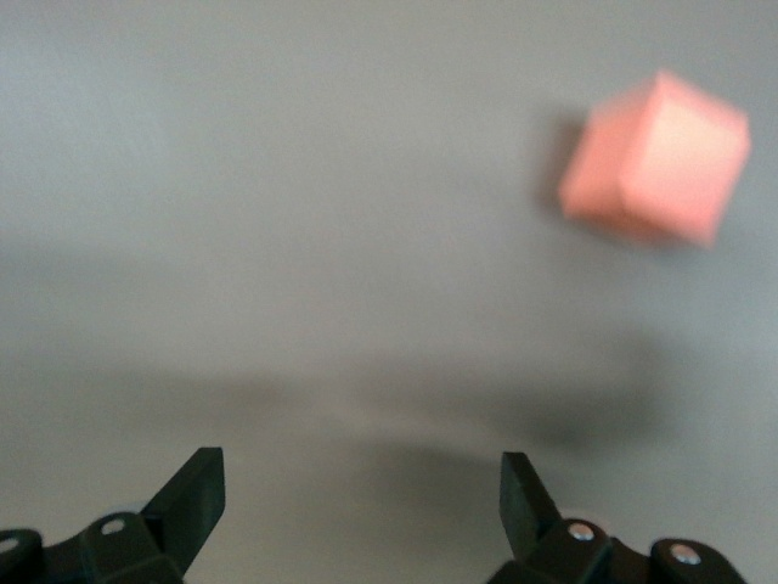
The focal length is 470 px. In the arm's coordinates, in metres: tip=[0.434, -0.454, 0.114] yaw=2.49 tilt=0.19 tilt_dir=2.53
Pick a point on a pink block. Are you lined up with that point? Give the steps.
Pink block: pixel (660, 157)
Going straight down, the gripper lands at: (338, 385)
Error right in the picture ≈ 0.170 m
Error up in the picture ≈ 0.126 m
Picture right, in the arm's axes = (cos(yaw), sin(yaw)) = (cos(2.49), sin(2.49)) = (-0.795, 0.606)
Picture up, in the arm's axes = (-sin(yaw), cos(yaw)) = (-0.606, -0.795)
Move = error right · picture right + error up · picture up = 0.170 · (-0.795, 0.606) + 0.126 · (-0.606, -0.795) = (-0.212, 0.003) m
New position = tip + move = (0.434, -0.454) + (-0.212, 0.003) = (0.222, -0.451) m
Length of the move = √((-0.212)² + 0.003²) = 0.212 m
Lined up (within 0.02 m)? 0.212 ≥ 0.02, so no
